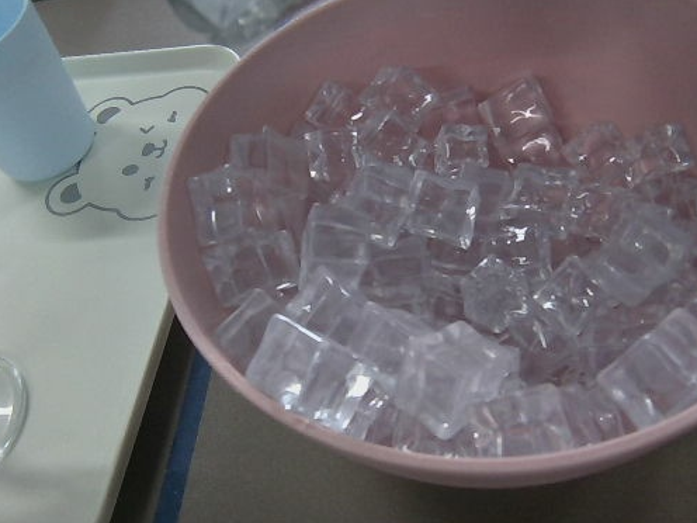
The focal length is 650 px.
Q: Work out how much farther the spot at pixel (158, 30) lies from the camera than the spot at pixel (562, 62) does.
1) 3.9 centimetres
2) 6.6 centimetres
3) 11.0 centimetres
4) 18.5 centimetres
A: 4
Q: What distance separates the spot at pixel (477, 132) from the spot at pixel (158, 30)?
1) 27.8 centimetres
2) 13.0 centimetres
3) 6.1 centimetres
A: 1
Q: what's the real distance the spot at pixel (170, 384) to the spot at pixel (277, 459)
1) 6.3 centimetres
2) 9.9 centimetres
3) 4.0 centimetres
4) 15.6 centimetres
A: 1
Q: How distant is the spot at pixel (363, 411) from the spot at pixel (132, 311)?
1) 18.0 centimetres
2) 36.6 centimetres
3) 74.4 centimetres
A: 1
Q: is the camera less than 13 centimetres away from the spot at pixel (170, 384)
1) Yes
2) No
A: 2
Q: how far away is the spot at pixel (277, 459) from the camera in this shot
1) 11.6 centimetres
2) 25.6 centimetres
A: 2
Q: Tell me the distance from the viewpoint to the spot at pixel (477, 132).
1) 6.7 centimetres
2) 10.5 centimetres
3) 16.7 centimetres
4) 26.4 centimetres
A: 4
